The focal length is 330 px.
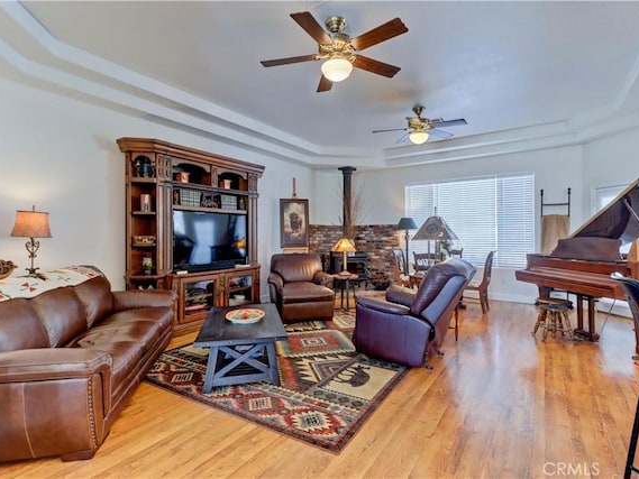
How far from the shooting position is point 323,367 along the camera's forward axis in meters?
3.09

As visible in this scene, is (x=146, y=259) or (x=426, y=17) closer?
(x=426, y=17)

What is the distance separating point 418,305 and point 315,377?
1.14 meters

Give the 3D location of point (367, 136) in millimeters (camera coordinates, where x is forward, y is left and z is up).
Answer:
(6010, -889, 1902)

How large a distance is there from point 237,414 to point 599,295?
11.0ft

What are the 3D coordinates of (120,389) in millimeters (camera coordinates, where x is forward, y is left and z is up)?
(2159, 1312, -994)

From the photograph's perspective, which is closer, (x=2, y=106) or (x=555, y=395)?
(x=555, y=395)

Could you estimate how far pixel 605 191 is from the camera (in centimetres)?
507

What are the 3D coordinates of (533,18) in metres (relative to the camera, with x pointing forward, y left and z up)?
(2.67, -1.75, 1.81)

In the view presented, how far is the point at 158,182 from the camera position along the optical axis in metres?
3.99

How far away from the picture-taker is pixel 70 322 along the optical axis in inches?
106

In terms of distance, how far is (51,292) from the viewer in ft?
8.94

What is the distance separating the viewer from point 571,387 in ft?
8.81

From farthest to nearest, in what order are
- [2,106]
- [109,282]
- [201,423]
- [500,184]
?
[500,184]
[109,282]
[2,106]
[201,423]

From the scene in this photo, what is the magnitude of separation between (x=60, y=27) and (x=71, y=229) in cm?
199

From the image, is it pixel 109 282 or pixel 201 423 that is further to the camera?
pixel 109 282

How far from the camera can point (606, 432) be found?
2.08m

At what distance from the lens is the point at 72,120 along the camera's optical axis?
3661 millimetres

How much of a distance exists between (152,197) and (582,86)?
5.44 m

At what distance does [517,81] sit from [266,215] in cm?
437

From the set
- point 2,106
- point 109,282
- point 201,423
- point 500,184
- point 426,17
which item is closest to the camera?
point 201,423

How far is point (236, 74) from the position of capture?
3.61m

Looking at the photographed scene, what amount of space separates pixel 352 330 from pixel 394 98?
3.09 metres
